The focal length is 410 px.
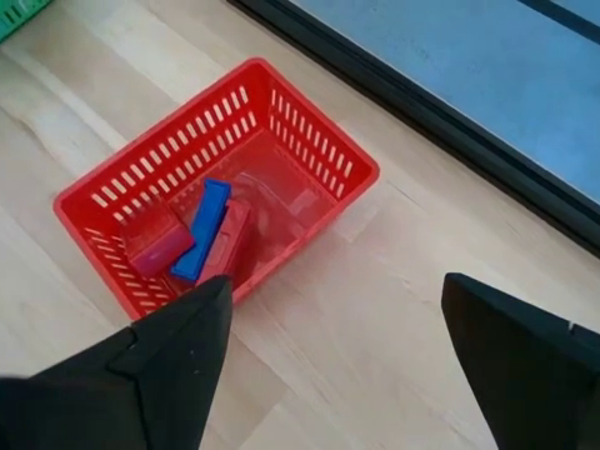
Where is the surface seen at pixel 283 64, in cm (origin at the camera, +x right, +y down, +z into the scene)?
(-1.3, -12.9, 32.3)

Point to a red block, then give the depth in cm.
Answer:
[158, 244], 22.9 cm

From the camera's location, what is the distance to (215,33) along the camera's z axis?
335mm

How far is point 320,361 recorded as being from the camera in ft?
0.814

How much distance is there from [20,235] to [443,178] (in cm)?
29.8

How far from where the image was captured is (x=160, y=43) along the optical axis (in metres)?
0.334

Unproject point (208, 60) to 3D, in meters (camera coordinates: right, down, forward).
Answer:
(-0.074, -0.133, 0.326)

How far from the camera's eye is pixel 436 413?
236 millimetres

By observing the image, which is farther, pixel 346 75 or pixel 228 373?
pixel 346 75

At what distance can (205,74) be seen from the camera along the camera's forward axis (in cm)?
32.2

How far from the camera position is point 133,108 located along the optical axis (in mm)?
313

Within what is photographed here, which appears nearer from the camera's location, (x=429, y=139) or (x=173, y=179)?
(x=173, y=179)

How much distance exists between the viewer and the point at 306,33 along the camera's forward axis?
315 millimetres

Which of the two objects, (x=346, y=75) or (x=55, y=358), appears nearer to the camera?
(x=55, y=358)

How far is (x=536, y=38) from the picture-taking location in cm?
136.3

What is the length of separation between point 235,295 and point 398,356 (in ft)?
0.363

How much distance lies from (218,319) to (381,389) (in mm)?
181

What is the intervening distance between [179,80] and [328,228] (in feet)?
0.556
